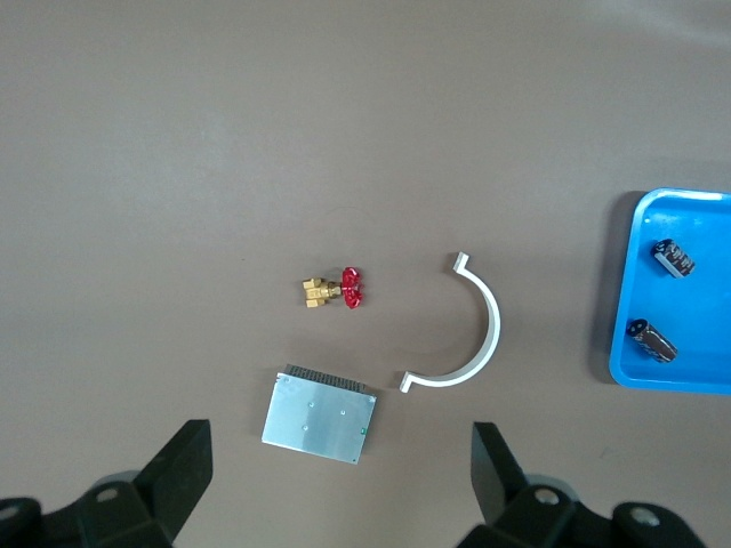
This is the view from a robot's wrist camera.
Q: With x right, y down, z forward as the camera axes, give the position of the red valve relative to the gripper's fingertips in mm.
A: [-12, -54, 378]
